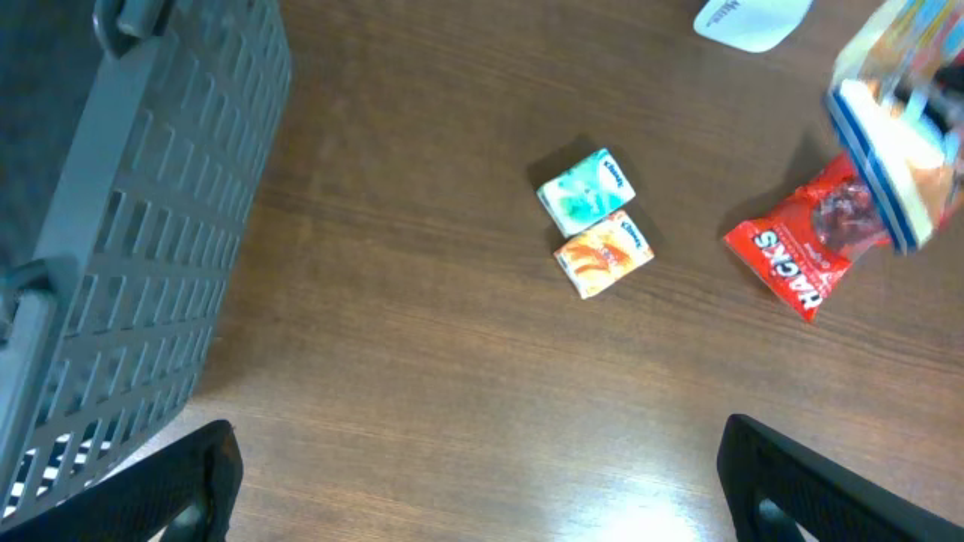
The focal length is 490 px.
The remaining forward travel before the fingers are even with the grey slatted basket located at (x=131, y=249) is 13.3 cm.
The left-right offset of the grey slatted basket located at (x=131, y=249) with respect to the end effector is 16.1 cm left.
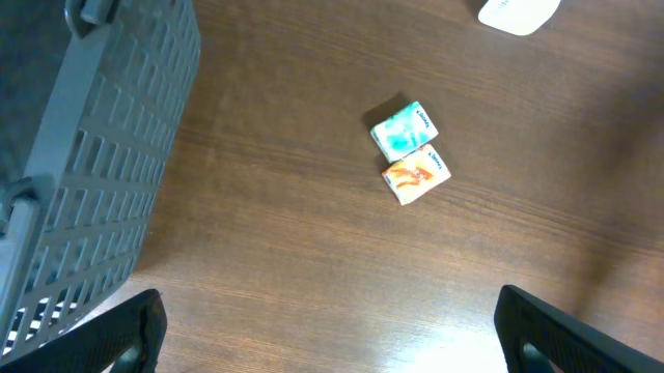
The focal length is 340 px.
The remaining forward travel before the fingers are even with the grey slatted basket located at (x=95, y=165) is 15.0 cm.
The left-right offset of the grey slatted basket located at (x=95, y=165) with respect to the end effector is 16.9 cm left.
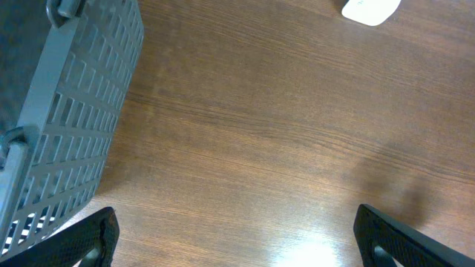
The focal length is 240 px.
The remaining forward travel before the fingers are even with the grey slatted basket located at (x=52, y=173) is 12.5 cm.
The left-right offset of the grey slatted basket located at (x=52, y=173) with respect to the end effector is 18.5 cm left.
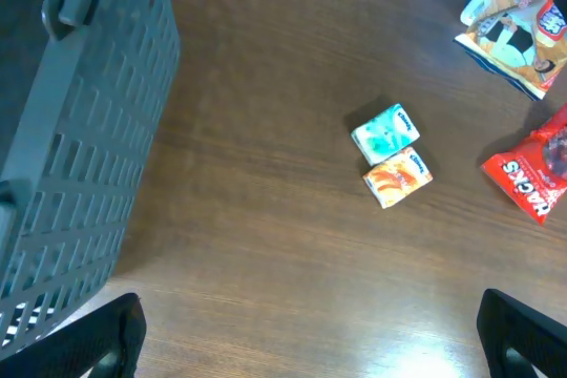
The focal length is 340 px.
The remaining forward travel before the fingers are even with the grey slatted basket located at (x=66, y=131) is 14.0 cm.
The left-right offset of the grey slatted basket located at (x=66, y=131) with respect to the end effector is 15.9 cm left.
